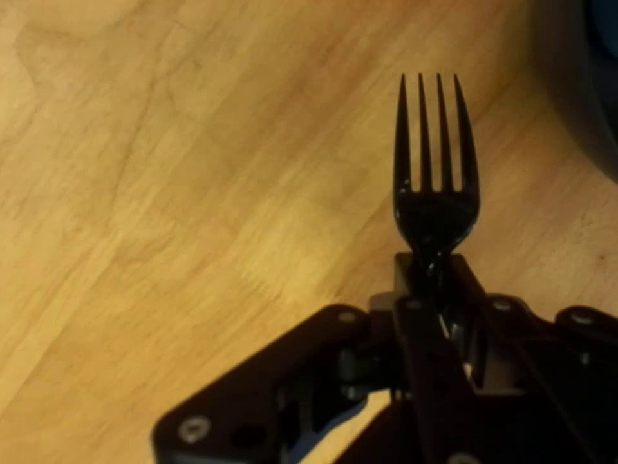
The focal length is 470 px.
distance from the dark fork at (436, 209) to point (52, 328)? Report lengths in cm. Measured point to point, the dark fork at (436, 209) and point (52, 328) are 16.7 cm apart.
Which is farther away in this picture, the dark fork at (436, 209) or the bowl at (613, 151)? Between the dark fork at (436, 209) and the bowl at (613, 151), the one lying at greater depth is the dark fork.
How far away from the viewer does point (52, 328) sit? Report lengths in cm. Relative to the camera, point (52, 328) sits at a depth of 20.8 cm.
